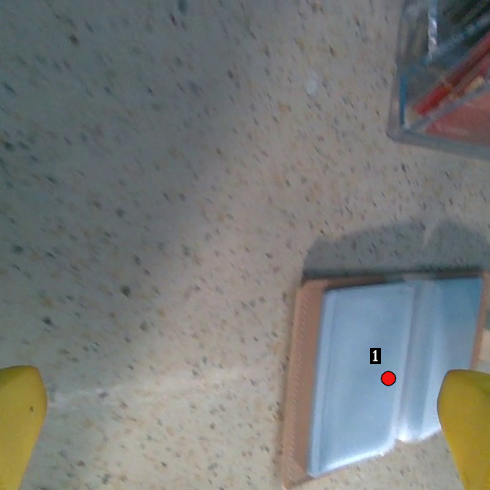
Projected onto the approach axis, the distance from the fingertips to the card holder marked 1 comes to 4 inches.
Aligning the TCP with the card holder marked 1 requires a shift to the right.
